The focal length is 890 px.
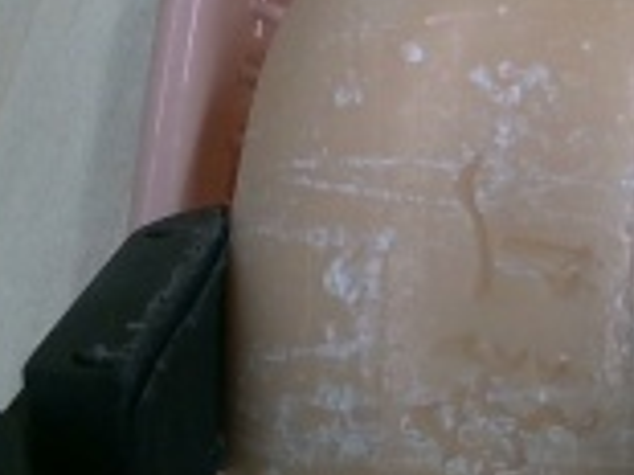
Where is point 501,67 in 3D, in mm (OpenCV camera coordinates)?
(16, -15, 77)

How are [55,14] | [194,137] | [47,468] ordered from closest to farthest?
[47,468], [194,137], [55,14]

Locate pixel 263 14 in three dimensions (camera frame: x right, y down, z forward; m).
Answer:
(-0.007, -0.032, 0.129)

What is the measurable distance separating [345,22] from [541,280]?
0.030 m

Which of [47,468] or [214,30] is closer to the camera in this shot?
[47,468]

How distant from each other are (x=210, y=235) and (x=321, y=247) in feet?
0.047

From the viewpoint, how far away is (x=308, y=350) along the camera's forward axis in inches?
3.14

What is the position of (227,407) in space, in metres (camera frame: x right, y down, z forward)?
(-0.008, 0.017, 0.088)

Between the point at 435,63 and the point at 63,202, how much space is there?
0.092 metres

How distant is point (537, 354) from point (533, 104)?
2.2cm

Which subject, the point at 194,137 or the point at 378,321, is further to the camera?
the point at 194,137

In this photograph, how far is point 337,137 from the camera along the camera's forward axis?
8.0 centimetres

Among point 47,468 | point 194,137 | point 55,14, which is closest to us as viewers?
point 47,468

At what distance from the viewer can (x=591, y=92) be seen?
76mm

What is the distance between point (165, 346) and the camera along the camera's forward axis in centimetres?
7.4

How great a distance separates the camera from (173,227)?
3.60 inches

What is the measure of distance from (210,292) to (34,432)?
0.068ft

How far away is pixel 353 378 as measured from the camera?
7.8 centimetres

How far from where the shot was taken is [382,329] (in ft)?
0.253

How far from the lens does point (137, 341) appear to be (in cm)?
7.1

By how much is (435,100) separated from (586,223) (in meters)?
0.017

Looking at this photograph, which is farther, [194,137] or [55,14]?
[55,14]

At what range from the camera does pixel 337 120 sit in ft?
0.263
